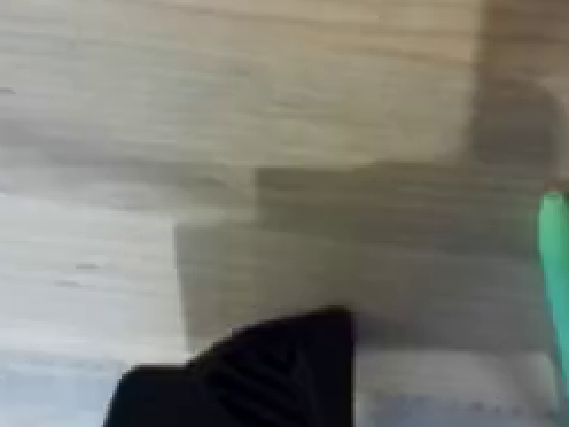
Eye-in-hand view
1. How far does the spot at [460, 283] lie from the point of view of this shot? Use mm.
Approximately 197 mm
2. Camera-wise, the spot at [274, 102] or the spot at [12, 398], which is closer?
The spot at [274, 102]
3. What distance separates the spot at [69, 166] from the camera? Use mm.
Approximately 189 mm
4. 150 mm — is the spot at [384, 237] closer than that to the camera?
No
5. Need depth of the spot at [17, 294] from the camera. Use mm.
Approximately 208 mm
